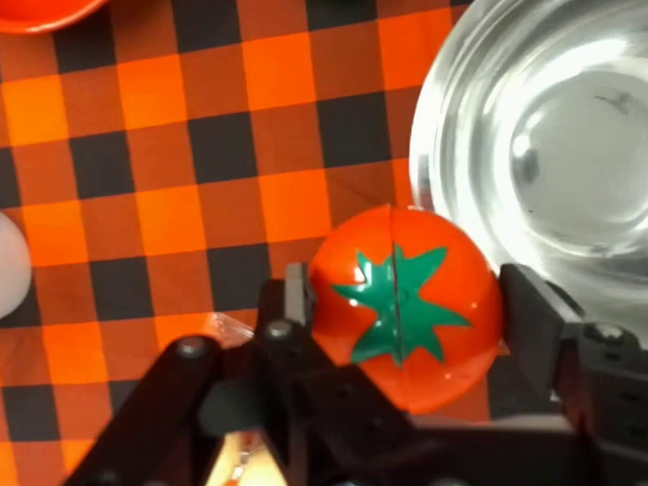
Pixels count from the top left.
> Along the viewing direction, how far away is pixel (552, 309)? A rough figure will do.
Roughly 14 cm.
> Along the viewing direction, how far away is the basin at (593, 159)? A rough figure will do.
Roughly 30 cm.
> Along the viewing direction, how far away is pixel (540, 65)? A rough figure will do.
Roughly 29 cm.
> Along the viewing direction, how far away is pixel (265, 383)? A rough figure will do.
Roughly 12 cm.
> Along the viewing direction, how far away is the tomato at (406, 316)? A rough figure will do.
Roughly 15 cm.
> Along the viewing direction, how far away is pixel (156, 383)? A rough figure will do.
Roughly 10 cm.
